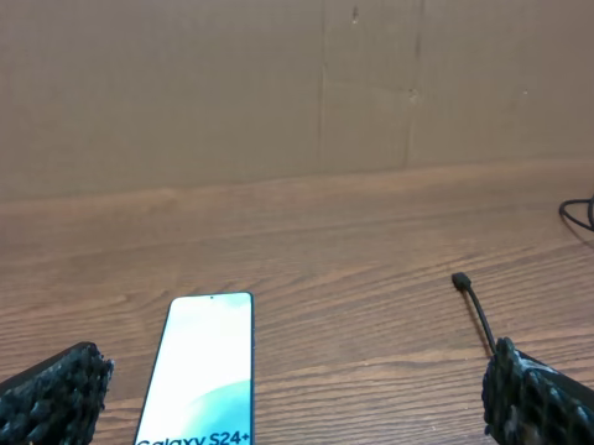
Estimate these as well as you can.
What distance is point (x=446, y=130) from the camera at? Reply in plain English. Answer: 652 mm from the camera.
What distance is point (x=404, y=233) from the camera at? Reply in plain English. Answer: 484 mm from the camera.
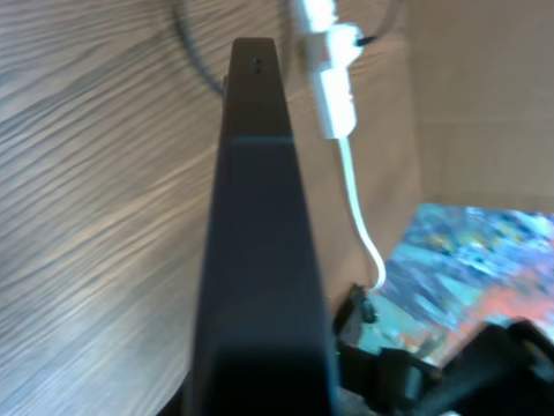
What distance is point (x=345, y=99) from the camera at? Reply in plain English. Answer: 552 mm from the camera.
What distance is point (x=59, y=384) from the camera at? Reply in plain English. Answer: 279 mm from the camera.
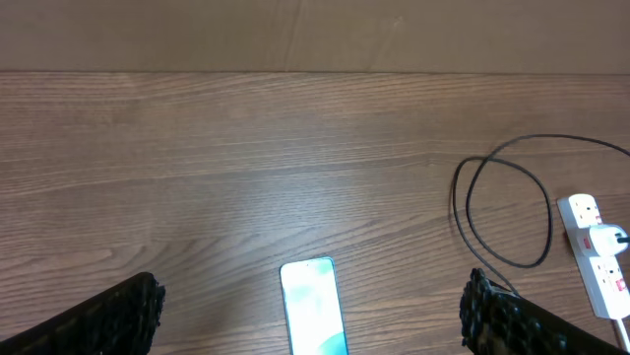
What distance is point (x=21, y=233) from the camera at? Reply in plain English. Answer: 390 mm from the camera.
What distance is point (x=306, y=318) from the camera at? Reply in plain English. Answer: 430 mm from the camera.
